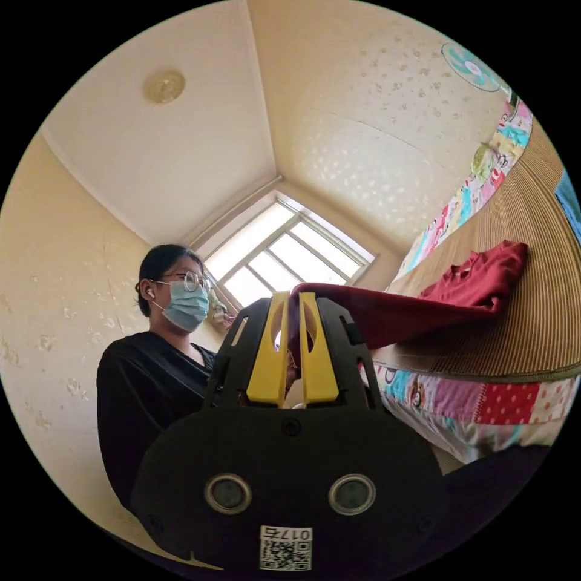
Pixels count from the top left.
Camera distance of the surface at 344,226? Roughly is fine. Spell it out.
two hundred thirty-seven centimetres
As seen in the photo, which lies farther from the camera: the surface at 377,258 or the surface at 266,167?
the surface at 266,167
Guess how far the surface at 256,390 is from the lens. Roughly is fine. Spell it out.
six centimetres
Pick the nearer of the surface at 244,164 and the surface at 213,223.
the surface at 244,164
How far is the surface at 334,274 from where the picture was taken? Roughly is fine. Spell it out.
two hundred forty-four centimetres
